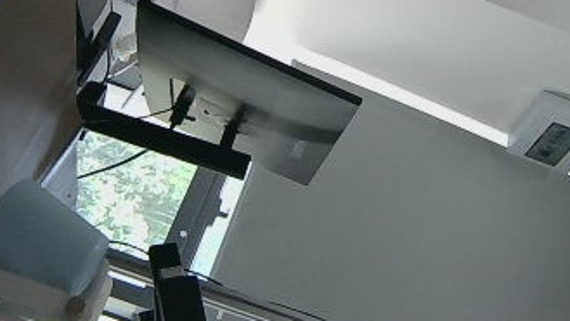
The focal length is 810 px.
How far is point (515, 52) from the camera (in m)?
2.575
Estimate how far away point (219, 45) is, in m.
1.033
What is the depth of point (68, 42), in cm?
91.2
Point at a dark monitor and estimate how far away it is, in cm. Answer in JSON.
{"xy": [246, 103], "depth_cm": 116.2}
